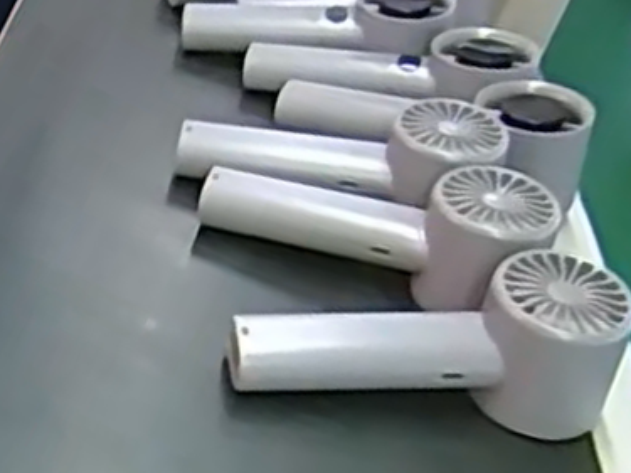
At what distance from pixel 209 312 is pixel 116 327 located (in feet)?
0.140

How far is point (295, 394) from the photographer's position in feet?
1.489

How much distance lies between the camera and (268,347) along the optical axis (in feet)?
1.471

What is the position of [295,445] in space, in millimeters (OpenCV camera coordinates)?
(-9, 82, 442)

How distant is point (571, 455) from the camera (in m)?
0.476

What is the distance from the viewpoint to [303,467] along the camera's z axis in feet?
1.420

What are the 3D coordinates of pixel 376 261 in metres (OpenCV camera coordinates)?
(0.027, 0.011, 0.521)

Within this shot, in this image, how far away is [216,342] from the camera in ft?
1.541

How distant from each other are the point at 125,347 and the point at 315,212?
0.381ft

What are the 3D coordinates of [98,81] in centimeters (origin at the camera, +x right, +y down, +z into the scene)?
(-12.7, -9.1, 63.3)

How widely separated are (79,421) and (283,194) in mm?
159

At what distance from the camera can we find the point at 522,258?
47.8cm

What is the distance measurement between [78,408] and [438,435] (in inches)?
5.76

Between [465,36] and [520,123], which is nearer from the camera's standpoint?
[520,123]

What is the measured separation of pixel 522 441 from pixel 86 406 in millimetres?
179

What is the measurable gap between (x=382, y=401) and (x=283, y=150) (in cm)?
15.2

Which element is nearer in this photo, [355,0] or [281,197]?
[281,197]

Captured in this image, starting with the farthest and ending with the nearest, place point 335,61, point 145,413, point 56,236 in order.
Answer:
1. point 335,61
2. point 56,236
3. point 145,413

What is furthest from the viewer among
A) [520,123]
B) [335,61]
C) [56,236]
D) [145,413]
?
[335,61]

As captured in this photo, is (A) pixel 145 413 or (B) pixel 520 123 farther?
(B) pixel 520 123

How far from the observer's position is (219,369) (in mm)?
461

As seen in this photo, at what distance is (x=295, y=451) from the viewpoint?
17.26 inches

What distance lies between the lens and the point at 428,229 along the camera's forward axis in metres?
0.509
